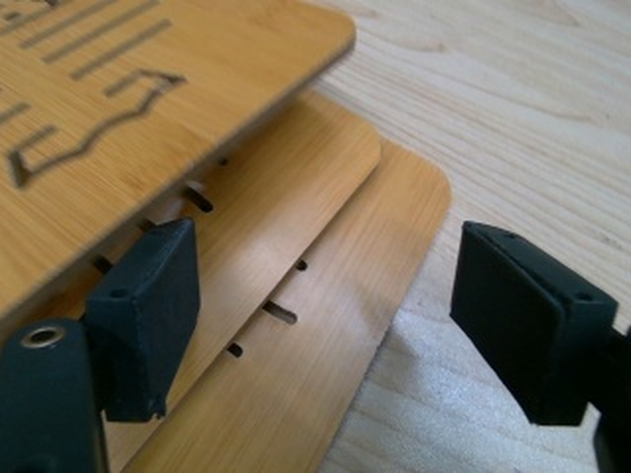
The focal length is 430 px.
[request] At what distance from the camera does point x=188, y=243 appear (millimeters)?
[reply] 87 millimeters.
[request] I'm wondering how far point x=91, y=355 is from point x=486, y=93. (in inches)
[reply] 6.6 inches.
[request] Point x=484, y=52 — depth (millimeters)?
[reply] 187 millimeters.
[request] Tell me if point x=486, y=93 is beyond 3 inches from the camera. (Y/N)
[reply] Y.
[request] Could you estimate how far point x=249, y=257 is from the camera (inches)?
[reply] 4.6 inches.
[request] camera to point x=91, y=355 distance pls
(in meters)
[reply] 0.065 meters.
